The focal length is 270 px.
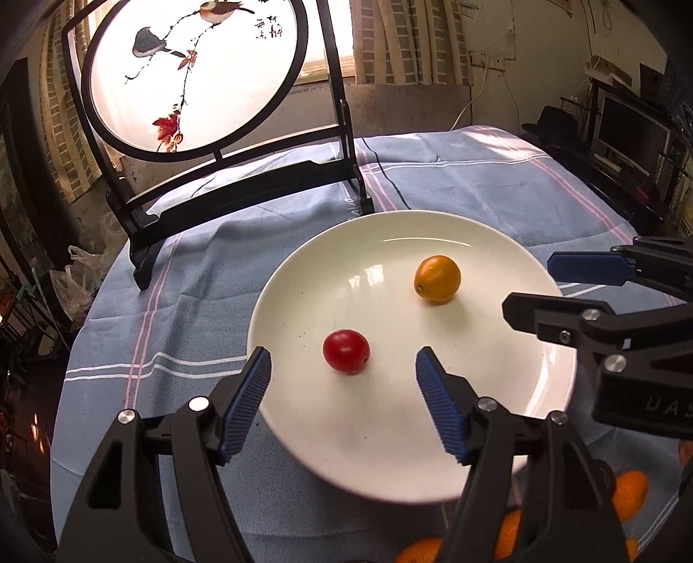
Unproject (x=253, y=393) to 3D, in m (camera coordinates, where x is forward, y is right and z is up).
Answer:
(0.094, -0.035, -0.042)

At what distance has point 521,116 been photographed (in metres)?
0.844

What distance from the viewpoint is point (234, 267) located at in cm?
29.8

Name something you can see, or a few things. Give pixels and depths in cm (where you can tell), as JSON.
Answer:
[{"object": "orange-yellow fruit", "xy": [436, 277], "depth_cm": 19.9}, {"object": "red tomato", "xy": [345, 357], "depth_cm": 17.1}, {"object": "white plate", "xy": [498, 390], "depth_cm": 15.6}, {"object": "black stand", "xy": [195, 74]}]

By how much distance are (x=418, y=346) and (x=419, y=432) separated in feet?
0.219

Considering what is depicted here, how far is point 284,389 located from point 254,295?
12.4cm

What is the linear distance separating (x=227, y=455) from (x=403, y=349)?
156 mm

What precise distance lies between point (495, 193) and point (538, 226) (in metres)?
0.088

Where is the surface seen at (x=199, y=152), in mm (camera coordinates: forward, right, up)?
(273, -183, 169)

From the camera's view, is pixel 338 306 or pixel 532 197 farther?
pixel 532 197

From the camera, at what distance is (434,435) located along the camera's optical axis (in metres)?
0.146

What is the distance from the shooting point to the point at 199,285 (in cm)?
27.3

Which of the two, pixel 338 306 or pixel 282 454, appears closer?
pixel 282 454

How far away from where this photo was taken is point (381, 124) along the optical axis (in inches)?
35.65

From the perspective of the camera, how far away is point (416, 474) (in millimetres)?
124

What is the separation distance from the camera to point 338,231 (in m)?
0.259

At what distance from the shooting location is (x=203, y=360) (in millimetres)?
214

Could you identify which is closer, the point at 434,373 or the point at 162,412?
the point at 434,373
